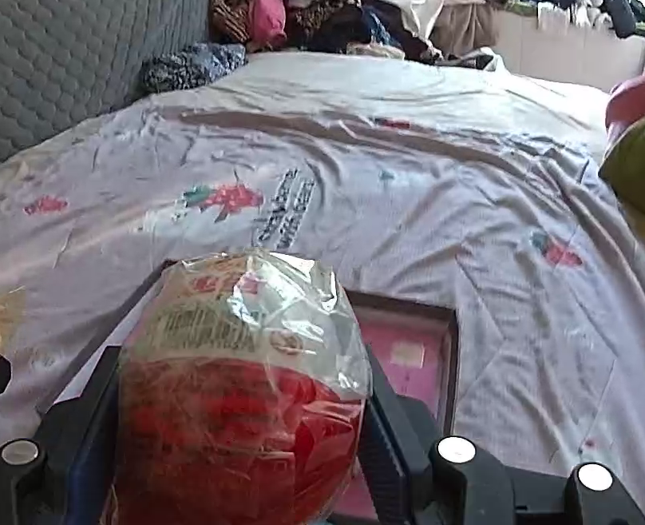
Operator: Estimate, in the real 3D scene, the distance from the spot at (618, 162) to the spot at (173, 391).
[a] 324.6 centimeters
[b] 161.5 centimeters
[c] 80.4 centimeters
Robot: c
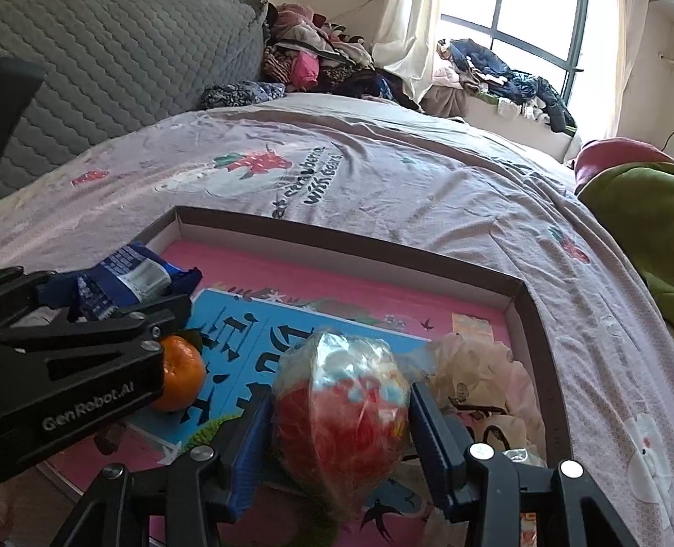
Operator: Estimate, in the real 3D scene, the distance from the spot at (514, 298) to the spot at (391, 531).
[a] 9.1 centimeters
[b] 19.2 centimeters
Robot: b
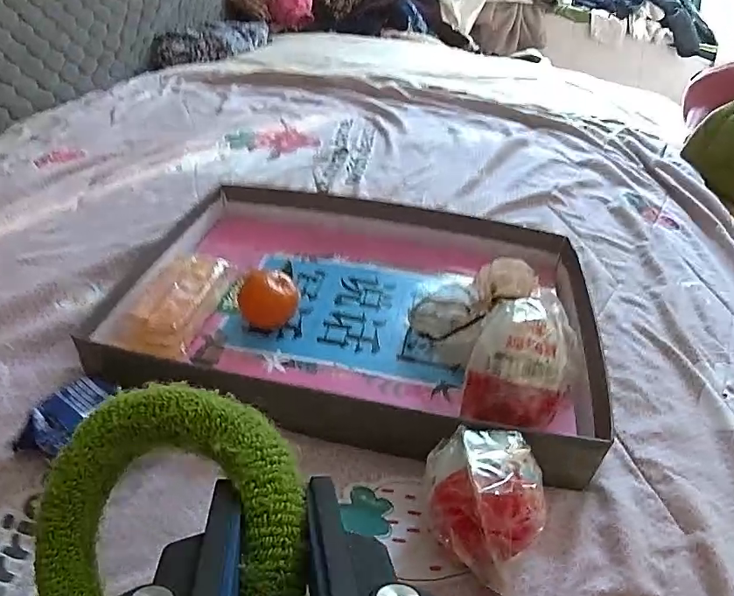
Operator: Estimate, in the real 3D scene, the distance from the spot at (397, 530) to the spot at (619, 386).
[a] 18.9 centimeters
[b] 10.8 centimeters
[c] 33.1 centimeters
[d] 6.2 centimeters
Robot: a
